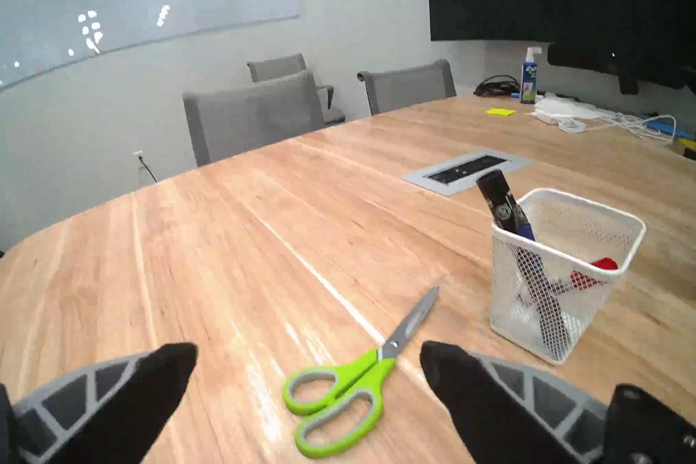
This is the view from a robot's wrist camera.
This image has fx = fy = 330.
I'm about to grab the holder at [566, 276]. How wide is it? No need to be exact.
9 cm.

